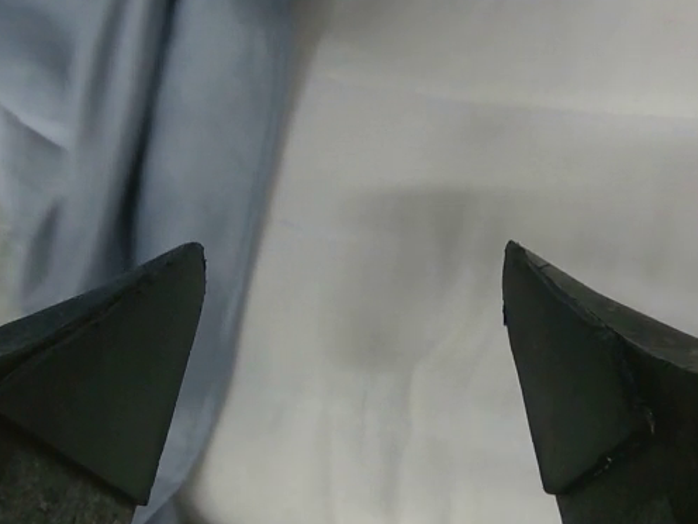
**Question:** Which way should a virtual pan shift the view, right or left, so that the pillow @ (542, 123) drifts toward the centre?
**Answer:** right

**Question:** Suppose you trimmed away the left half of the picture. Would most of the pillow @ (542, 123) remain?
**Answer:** yes

